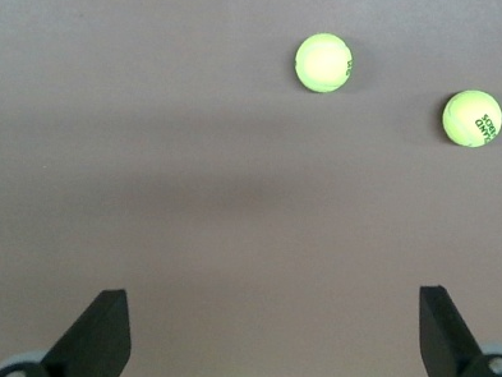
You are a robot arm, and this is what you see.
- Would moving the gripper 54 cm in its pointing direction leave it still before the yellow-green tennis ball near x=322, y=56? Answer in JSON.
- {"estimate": false}
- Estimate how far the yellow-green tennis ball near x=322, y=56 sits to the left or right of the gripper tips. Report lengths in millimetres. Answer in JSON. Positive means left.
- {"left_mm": -32}
